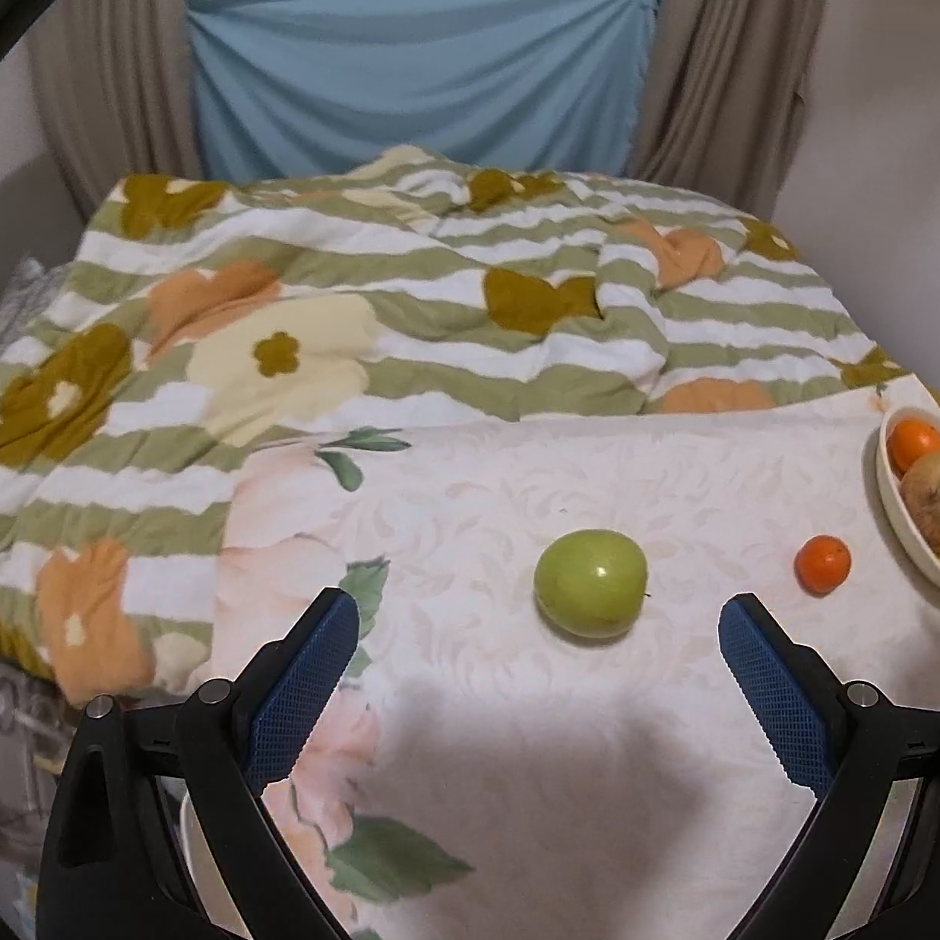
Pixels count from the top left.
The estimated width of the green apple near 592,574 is 5 centimeters.
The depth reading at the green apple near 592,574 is 20 centimeters.
